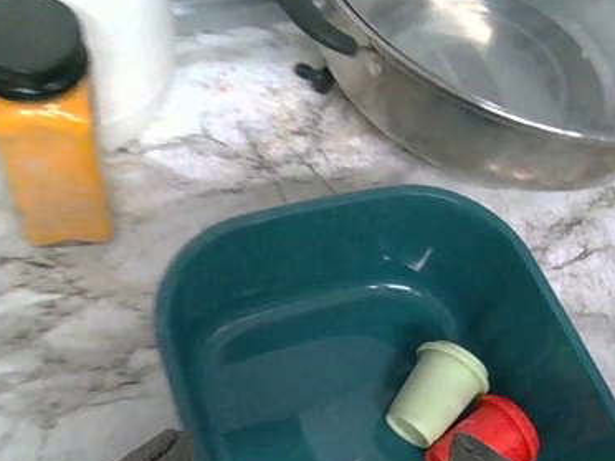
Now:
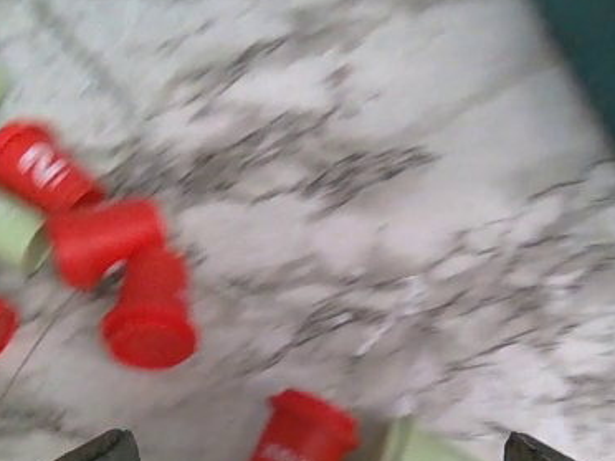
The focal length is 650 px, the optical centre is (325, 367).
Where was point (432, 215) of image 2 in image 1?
out of view
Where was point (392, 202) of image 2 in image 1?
out of view
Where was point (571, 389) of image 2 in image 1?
out of view
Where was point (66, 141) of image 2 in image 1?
out of view
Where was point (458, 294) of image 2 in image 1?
out of view
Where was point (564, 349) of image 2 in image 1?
out of view
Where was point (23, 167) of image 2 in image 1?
out of view
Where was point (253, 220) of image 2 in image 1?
out of view
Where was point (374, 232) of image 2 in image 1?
out of view
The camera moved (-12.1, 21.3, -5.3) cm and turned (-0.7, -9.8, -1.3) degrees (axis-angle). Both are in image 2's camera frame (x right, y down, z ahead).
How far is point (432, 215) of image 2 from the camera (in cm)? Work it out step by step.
In image 1: out of view, so can't triangulate
Depth by eye ~ 29.5 cm
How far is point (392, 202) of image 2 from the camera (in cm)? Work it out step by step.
In image 1: out of view, so can't triangulate
Depth by eye ~ 29.8 cm
